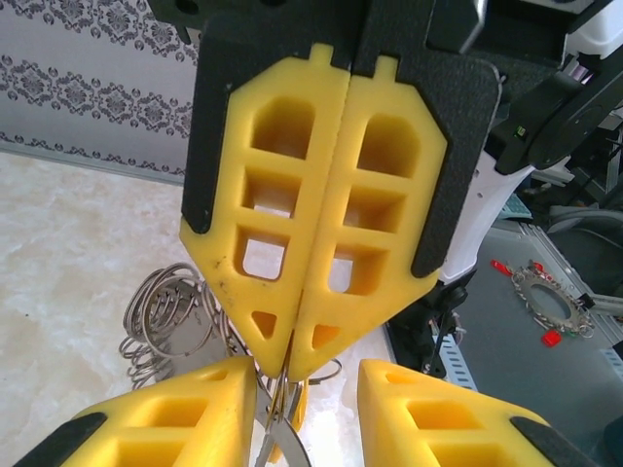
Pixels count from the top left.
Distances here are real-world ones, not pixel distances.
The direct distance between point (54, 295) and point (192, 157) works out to 46.1 cm.
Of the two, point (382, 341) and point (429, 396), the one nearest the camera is point (429, 396).
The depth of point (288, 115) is 7.2 cm.
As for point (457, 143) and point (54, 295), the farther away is point (54, 295).
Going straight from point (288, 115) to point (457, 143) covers 3.1 cm.
